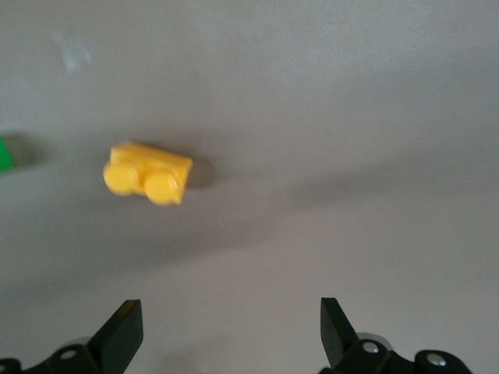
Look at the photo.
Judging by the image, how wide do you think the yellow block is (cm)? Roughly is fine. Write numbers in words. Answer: six centimetres
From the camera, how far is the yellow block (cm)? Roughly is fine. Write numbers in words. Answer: twenty-five centimetres
